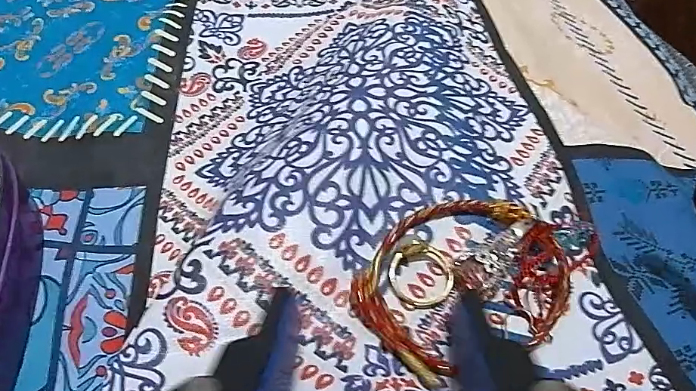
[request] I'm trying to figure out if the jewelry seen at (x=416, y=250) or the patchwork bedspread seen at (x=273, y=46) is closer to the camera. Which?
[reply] The jewelry
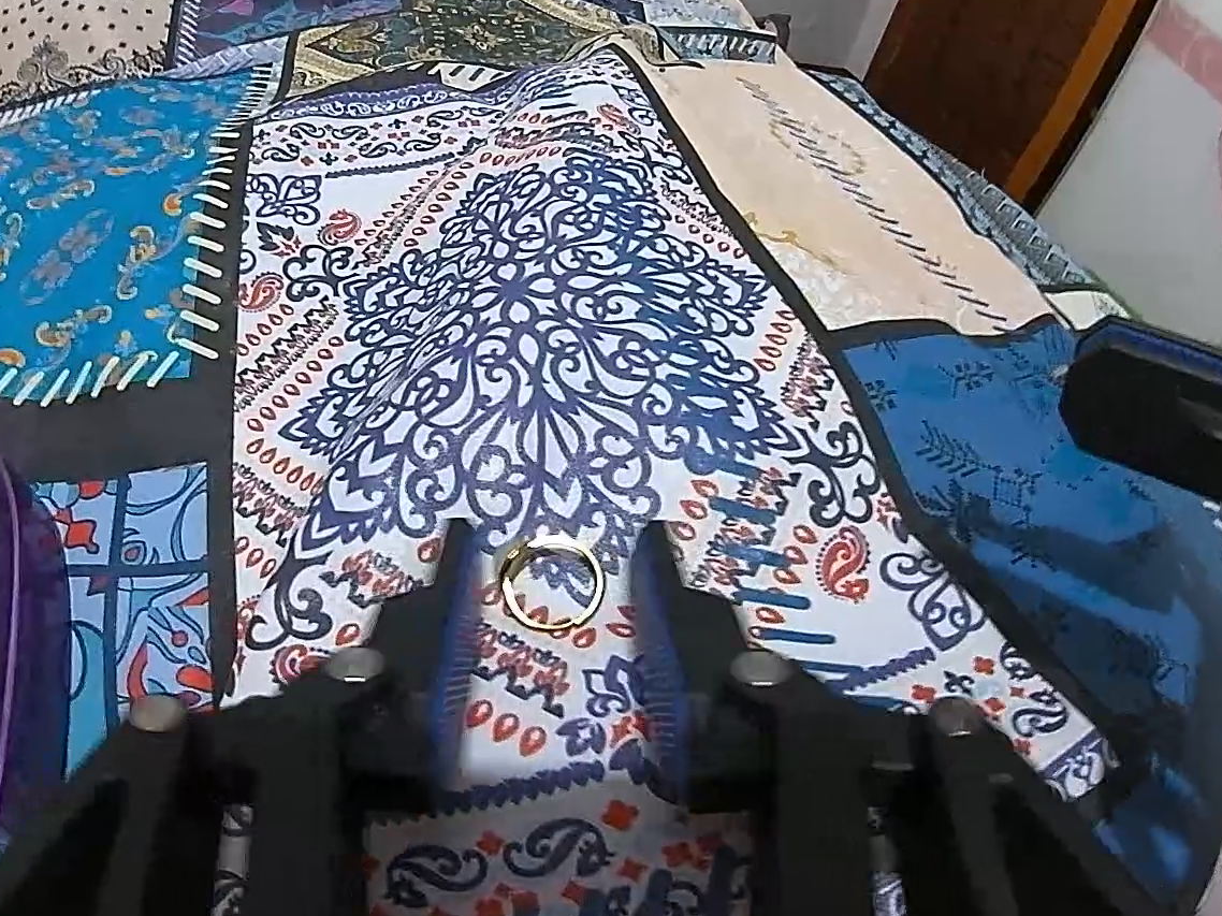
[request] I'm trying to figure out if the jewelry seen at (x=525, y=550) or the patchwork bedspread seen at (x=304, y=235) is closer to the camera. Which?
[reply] The jewelry
